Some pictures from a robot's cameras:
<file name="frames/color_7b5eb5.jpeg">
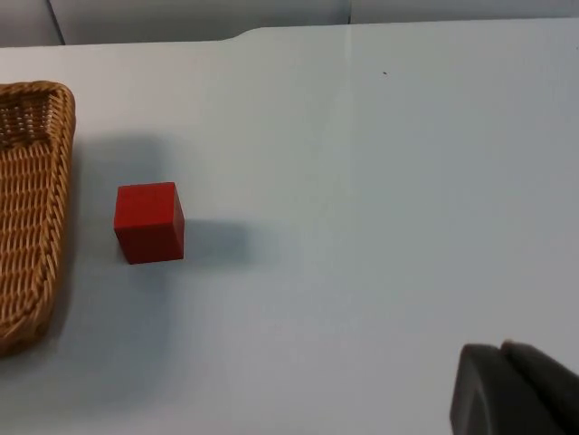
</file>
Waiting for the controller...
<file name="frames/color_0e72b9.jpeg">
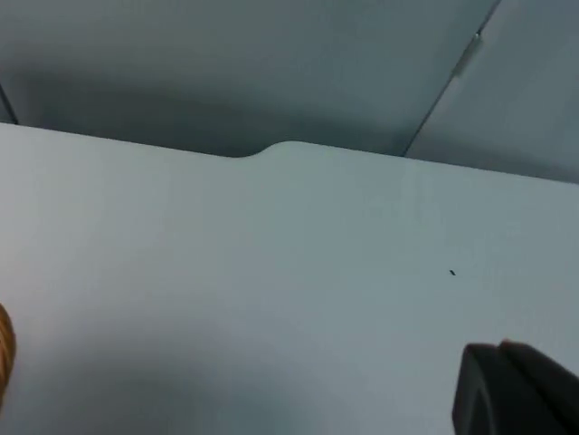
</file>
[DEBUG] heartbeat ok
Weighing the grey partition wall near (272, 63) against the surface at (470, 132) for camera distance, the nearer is the grey partition wall near (272, 63).
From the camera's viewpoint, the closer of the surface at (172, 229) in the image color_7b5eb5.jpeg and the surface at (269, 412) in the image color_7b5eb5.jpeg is the surface at (269, 412) in the image color_7b5eb5.jpeg.
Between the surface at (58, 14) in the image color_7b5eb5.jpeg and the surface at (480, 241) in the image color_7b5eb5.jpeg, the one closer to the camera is the surface at (480, 241) in the image color_7b5eb5.jpeg.
